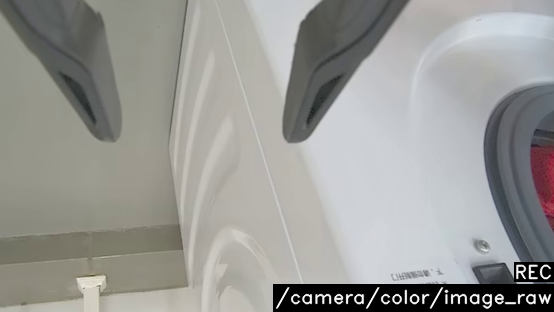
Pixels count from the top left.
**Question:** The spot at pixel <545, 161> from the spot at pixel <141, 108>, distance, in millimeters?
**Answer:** 598

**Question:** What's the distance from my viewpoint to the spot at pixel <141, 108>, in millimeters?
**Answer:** 732

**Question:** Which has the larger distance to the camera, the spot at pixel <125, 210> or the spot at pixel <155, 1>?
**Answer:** spot at pixel <125, 210>

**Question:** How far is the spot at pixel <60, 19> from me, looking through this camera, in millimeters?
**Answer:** 70

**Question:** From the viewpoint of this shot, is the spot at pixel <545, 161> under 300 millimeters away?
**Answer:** no

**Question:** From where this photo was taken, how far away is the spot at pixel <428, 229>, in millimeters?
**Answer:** 245

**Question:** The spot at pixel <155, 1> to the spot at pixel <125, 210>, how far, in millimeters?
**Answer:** 593

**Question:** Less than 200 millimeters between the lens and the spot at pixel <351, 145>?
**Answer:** no

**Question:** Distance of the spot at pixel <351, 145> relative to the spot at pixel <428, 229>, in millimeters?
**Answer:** 67

